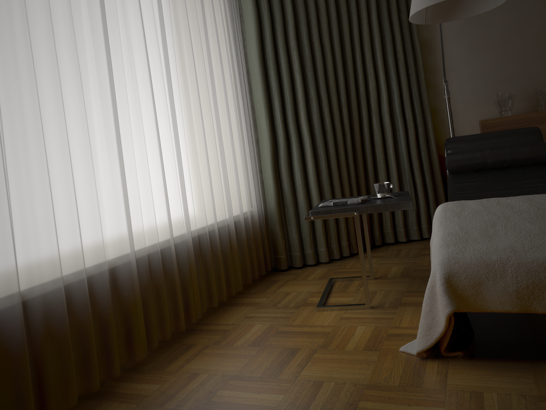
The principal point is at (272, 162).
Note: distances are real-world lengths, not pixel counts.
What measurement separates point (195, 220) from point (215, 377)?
3.00 feet

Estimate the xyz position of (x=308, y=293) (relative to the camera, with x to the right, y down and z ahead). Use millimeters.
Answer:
(211, 770, 2766)

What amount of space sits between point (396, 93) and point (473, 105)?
28.3 inches

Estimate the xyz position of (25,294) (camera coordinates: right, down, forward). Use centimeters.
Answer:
(-85, 45, 161)

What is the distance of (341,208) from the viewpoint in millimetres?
2414

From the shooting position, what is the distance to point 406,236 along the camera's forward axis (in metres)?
3.76

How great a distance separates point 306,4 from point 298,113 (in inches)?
32.9

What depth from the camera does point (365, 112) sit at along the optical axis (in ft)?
12.2

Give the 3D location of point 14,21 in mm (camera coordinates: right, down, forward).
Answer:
(-909, -495, 1657)

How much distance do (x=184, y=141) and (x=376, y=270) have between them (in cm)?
151

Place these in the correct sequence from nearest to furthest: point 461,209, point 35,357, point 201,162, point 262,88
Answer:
point 35,357
point 461,209
point 201,162
point 262,88

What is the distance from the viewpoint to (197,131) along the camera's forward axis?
106 inches

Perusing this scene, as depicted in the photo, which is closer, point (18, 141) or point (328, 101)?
point (18, 141)

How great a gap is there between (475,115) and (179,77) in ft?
8.54

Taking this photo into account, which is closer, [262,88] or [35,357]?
[35,357]

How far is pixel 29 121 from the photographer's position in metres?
1.66

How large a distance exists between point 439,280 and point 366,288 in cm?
71

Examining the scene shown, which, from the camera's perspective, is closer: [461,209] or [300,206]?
[461,209]

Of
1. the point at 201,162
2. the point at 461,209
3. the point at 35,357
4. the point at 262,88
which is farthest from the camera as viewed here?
the point at 262,88

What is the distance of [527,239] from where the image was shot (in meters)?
1.70

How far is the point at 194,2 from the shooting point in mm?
2791

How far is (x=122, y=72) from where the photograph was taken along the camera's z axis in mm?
2135

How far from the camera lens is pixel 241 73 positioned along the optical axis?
10.8 ft
